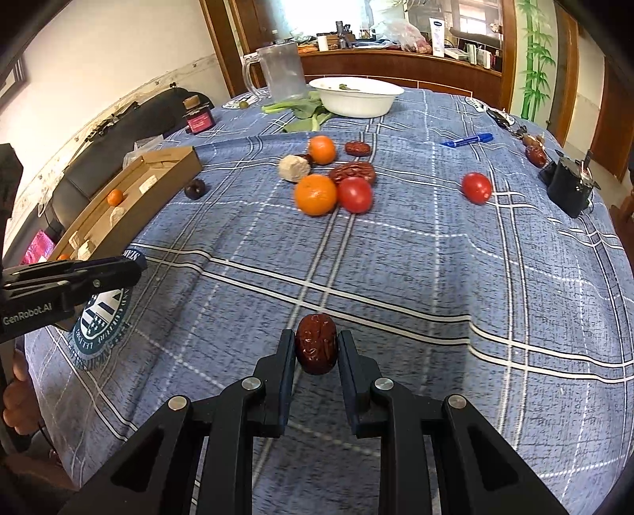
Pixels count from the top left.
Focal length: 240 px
* **the spot at pixel (357, 359) distance to camera (cm):** 9.0
* **the spot at pixel (203, 326) depth from viewpoint (cm):** 16.1
* **distance camera to the spot at pixel (401, 124) (cm):** 29.6
